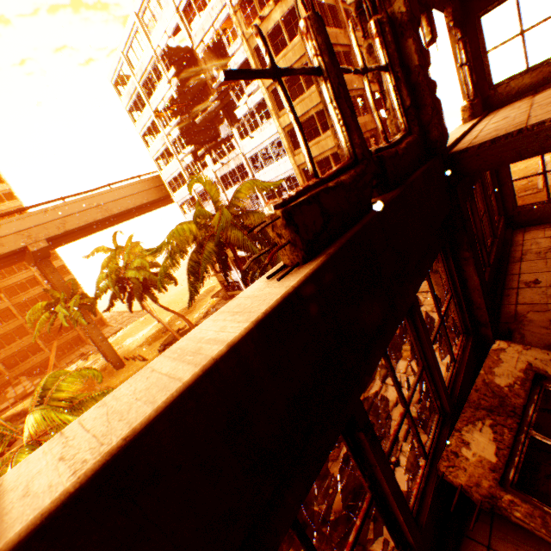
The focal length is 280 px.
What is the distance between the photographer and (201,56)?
23.2m

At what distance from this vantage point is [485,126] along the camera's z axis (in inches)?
180

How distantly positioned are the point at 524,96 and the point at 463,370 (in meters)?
6.40

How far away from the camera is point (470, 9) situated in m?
5.96

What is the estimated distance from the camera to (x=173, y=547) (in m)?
0.91

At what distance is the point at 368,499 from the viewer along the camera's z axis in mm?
2049

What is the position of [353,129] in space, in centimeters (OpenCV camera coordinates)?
(64, -121, 228)

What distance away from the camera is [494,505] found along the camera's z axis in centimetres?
237

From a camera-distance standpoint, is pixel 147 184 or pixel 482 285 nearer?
pixel 482 285

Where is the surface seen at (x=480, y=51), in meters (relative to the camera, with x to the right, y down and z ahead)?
(4.61, -5.04, 6.19)

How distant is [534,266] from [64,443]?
7602 mm

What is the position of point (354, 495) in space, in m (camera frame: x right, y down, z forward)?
(2.40, 6.69, 8.38)

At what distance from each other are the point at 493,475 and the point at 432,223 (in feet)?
8.06

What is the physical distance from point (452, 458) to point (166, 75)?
111 feet

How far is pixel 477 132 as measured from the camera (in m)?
4.30

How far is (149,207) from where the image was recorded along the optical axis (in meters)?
42.4

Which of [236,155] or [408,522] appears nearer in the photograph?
[408,522]

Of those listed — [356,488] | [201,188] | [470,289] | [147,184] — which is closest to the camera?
[470,289]

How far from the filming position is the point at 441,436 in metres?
3.00

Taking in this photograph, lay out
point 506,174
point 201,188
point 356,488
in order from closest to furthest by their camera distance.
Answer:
point 506,174, point 356,488, point 201,188

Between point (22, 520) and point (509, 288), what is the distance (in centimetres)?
692

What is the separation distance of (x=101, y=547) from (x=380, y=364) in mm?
15050

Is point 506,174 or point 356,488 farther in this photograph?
point 356,488
